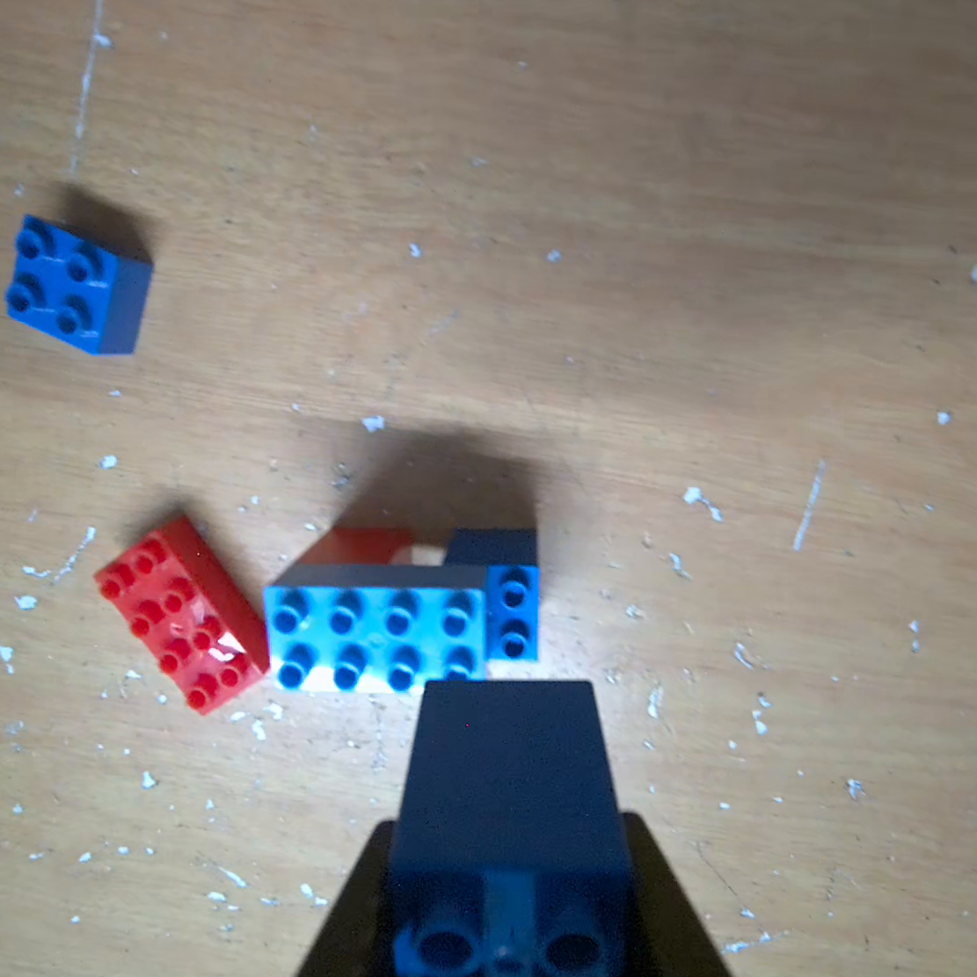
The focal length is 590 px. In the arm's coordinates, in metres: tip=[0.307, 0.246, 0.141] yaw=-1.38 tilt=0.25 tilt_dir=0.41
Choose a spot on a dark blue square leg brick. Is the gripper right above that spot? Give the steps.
Dark blue square leg brick: pixel (513, 618)
Spot straight below the gripper: (491, 853)
Gap right in the picture: about 0.001 m
Gap up in the picture: about 0.000 m
Picture right, in the arm's axes = (cos(yaw), sin(yaw)) = (cos(-1.38), sin(-1.38)) = (0.190, -0.982)
Picture up, in the arm's axes = (-sin(yaw), cos(yaw)) = (0.982, 0.190)
Move = gap right * picture right + gap up * picture up = 0.001 * (0.190, -0.982) + 0.000 * (0.982, 0.190) = (0.000, -0.001) m
New position = tip + move = (0.307, 0.246) + (0.000, -0.001) = (0.307, 0.245) m
Distance to move = sqrt(0.000^2 + (-0.001)^2) = 0.001 m
Lined up (within 0.02 m)? 0.001 < 0.02, so yes
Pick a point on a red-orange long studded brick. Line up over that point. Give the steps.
Red-orange long studded brick: pixel (179, 613)
Spot straight below the gripper: (491, 853)
Gap right in the picture: about -0.119 m
Gap up in the picture: about -0.009 m, ignoring height (the point only appears above the landing spot because of the viewpoint)
Picture right, in the arm's axes = (cos(yaw), sin(yaw)) = (cos(-1.38), sin(-1.38)) = (0.190, -0.982)
Picture up, in the arm's axes = (-sin(yaw), cos(yaw)) = (0.982, 0.190)
Move = gap right * picture right + gap up * picture up = -0.119 * (0.190, -0.982) + (-0.009) * (0.982, 0.190) = (-0.031, 0.115) m
New position = tip + move = (0.307, 0.246) + (-0.031, 0.115) = (0.276, 0.361) m
Distance to move = sqrt((-0.031)^2 + 0.115^2) = 0.119 m
Lined up already (within 0.02 m)? 0.119 >= 0.02, so no
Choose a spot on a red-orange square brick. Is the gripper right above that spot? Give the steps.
Red-orange square brick: pixel (365, 544)
Spot straight below the gripper: (491, 853)
Gap right in the picture: about -0.052 m
Gap up in the picture: about 0.015 m
Picture right, in the arm's axes = (cos(yaw), sin(yaw)) = (cos(-1.38), sin(-1.38)) = (0.190, -0.982)
Picture up, in the arm's axes = (-sin(yaw), cos(yaw)) = (0.982, 0.190)
Move = gap right * picture right + gap up * picture up = -0.052 * (0.190, -0.982) + 0.015 * (0.982, 0.190) = (0.005, 0.054) m
New position = tip + move = (0.307, 0.246) + (0.005, 0.054) = (0.312, 0.300) m
Distance to move = sqrt(0.005^2 + 0.054^2) = 0.054 m
Lined up (within 0.02 m)? 0.054 >= 0.02, so no
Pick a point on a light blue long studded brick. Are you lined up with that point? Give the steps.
Light blue long studded brick: pixel (379, 630)
Spot straight below the gripper: (491, 853)
Gap right in the picture: about -0.037 m
Gap up in the picture: about 0.003 m
Picture right, in the arm's axes = (cos(yaw), sin(yaw)) = (cos(-1.38), sin(-1.38)) = (0.190, -0.982)
Picture up, in the arm's axes = (-sin(yaw), cos(yaw)) = (0.982, 0.190)
Move = gap right * picture right + gap up * picture up = -0.037 * (0.190, -0.982) + 0.003 * (0.982, 0.190) = (-0.004, 0.037) m
New position = tip + move = (0.307, 0.246) + (-0.004, 0.037) = (0.303, 0.283) m
Distance to move = sqrt((-0.004)^2 + 0.037^2) = 0.037 m
Lined up (within 0.02 m)? 0.037 >= 0.02, so no
